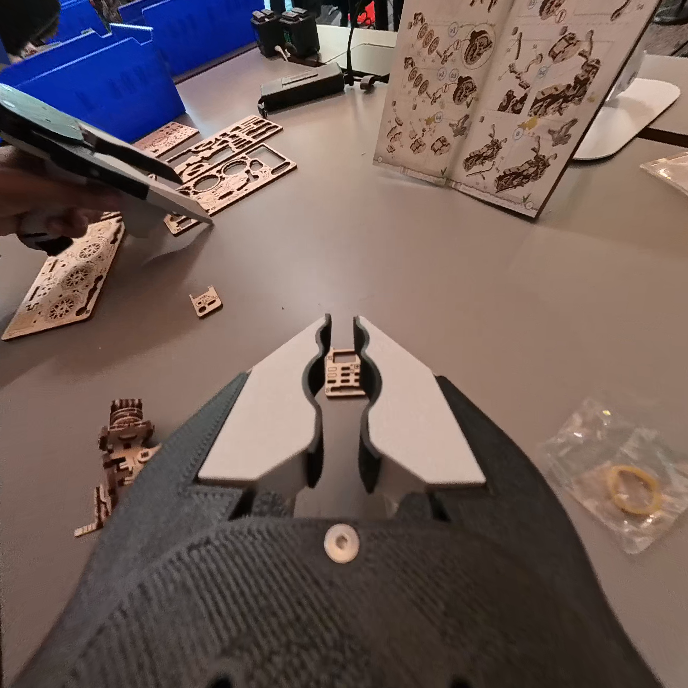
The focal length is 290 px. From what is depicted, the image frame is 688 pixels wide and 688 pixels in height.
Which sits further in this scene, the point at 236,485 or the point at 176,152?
the point at 176,152

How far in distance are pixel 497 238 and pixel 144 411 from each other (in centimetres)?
30.0

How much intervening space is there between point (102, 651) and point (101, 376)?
0.822 feet

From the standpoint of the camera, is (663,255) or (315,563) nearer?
(315,563)

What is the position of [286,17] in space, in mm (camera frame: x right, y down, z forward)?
(-109, -613, 541)

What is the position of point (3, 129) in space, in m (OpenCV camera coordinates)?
(-0.240, -0.151, 0.203)

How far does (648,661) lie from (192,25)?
1.05 metres

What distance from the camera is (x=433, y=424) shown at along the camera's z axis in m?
0.08

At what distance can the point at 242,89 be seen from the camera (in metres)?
0.53

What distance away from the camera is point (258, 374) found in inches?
3.69

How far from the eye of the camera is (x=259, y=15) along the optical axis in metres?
0.57

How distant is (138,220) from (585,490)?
39.7cm

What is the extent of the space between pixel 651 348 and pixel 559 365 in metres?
0.05

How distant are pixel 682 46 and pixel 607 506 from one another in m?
3.12

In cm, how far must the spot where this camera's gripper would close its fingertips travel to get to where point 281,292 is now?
11.1

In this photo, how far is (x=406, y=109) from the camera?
270mm

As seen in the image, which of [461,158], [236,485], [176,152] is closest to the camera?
[236,485]

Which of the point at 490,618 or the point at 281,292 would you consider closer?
the point at 490,618

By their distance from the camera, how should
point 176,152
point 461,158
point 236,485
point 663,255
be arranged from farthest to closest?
point 176,152
point 461,158
point 663,255
point 236,485

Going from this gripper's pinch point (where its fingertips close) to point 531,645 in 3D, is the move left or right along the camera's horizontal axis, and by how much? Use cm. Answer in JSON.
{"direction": "right", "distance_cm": 2.6}

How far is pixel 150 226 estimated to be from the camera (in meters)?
0.29

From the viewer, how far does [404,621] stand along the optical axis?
42mm

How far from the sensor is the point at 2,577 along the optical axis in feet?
0.54

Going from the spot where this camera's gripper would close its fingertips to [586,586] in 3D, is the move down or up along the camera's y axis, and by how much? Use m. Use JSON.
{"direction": "down", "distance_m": 0.055}

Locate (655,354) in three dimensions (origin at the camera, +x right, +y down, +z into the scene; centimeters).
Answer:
(17.9, 0.6, 16.6)

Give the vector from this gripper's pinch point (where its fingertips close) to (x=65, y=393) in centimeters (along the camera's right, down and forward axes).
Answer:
(-21.9, 5.3, 7.4)

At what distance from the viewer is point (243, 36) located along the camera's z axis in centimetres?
68.2
